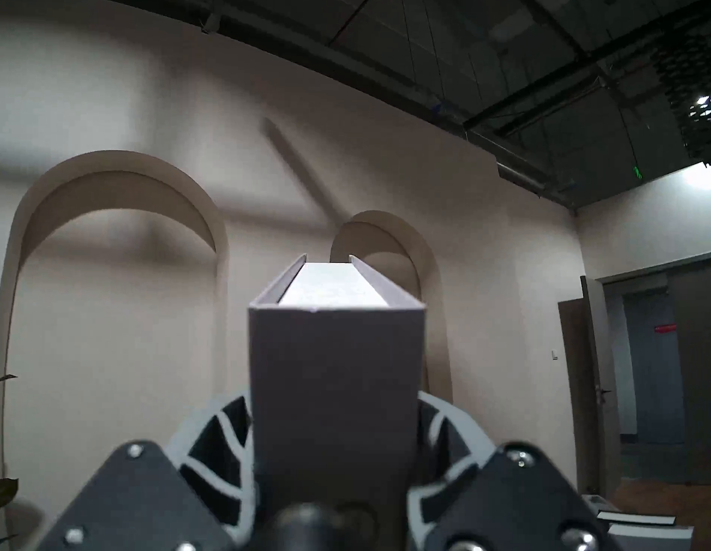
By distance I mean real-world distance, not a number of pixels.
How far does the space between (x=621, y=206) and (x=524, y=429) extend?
2.789 meters

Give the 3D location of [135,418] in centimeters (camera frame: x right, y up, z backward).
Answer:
(-85.2, -55.8, -130.0)

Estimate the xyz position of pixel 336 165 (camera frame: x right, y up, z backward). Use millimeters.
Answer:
(-99, 590, -1945)

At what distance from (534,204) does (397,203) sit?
214.8cm

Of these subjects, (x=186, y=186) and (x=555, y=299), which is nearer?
(x=186, y=186)

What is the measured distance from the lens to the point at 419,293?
2.340 metres

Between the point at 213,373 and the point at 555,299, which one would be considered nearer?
the point at 213,373

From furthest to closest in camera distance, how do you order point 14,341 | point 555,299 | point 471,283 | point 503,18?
point 503,18
point 555,299
point 471,283
point 14,341

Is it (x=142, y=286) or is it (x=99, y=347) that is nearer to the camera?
(x=99, y=347)

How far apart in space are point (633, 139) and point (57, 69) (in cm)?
616.8

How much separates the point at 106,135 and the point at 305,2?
9.816 feet

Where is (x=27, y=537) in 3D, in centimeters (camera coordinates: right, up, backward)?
(-117.6, -95.0, -95.3)

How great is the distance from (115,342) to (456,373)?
1.734 m

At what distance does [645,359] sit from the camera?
4751mm

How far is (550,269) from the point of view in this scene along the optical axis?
11.443 feet

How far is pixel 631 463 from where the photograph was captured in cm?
378.4

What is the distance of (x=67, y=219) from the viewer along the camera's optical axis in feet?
4.293

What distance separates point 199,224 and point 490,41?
162.07 inches

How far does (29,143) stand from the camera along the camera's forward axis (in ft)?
3.655

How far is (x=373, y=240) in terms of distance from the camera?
222.9cm

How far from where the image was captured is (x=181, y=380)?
56.30 inches

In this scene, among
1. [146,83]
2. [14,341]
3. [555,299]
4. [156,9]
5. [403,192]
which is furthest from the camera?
[555,299]

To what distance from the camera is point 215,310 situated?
1.574 meters
